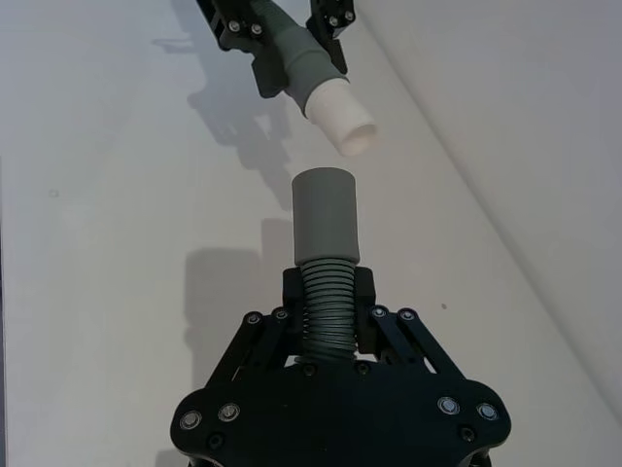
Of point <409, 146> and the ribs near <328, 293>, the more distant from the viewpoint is point <409, 146>.
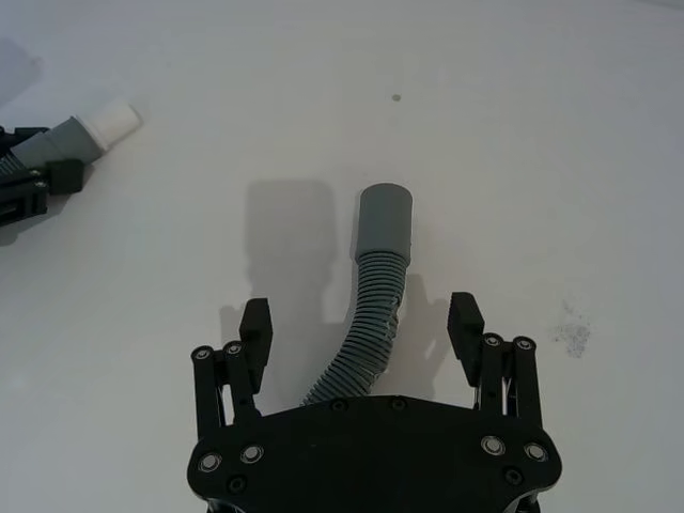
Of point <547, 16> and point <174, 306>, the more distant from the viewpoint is point <547, 16>.
